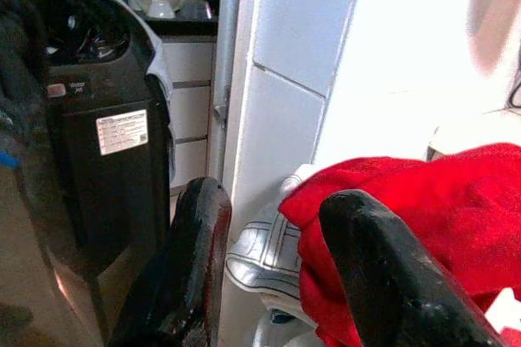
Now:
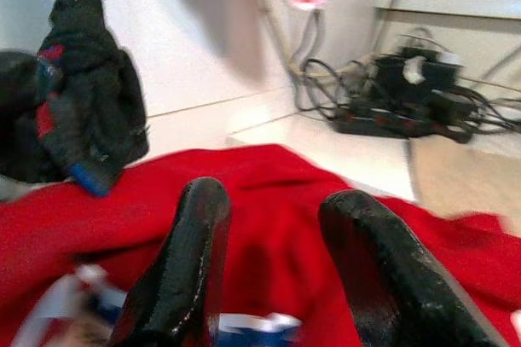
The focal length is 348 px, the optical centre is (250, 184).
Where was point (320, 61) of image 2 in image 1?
out of view
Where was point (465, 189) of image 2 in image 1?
out of view
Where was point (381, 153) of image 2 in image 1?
out of view
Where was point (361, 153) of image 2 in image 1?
out of view
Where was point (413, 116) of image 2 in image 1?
out of view
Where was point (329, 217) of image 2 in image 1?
on the gripper
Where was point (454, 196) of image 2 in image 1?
out of view
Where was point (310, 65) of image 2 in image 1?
out of view
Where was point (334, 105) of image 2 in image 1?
out of view
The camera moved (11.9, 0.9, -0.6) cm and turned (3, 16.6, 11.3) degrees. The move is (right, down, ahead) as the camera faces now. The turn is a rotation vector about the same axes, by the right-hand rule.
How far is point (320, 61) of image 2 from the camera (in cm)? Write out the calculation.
In image 1: out of view, so can't triangulate
Depth by eye ≈ 57.3 cm
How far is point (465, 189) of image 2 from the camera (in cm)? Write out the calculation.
In image 1: out of view, so can't triangulate
Depth by eye ≈ 41.9 cm
